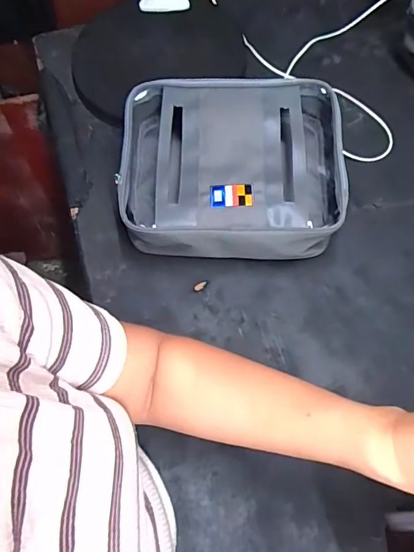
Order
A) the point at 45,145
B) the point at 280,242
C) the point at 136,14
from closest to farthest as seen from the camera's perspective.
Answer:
the point at 280,242, the point at 136,14, the point at 45,145

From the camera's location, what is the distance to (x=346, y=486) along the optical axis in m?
0.433

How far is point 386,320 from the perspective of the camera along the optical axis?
52.7 centimetres

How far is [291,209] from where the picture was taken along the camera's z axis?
1.657 ft

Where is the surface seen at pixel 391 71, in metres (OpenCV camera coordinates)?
(0.308, -0.341, 0.728)

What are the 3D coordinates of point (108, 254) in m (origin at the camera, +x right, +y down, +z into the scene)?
(-0.130, -0.028, 0.577)

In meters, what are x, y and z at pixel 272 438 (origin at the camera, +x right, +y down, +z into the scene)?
(0.046, 0.115, 0.309)

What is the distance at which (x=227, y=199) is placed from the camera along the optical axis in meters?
0.511

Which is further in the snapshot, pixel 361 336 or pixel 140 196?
pixel 140 196

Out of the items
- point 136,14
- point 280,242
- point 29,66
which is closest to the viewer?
point 280,242

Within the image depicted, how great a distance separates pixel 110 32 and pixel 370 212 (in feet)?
1.720

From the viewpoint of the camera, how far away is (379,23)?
2.444 feet

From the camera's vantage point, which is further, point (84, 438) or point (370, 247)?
point (370, 247)

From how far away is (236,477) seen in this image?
0.452m

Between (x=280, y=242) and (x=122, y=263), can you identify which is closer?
(x=280, y=242)

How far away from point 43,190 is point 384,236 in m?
0.922

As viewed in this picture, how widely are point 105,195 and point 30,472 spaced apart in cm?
44.3

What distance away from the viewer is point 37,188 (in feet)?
3.840

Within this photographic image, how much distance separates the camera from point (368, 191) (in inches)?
23.95

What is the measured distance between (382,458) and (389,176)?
46.8cm

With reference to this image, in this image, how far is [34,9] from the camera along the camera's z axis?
1.282 m

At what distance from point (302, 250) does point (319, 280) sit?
0.174 feet

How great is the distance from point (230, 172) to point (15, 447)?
39.6 centimetres
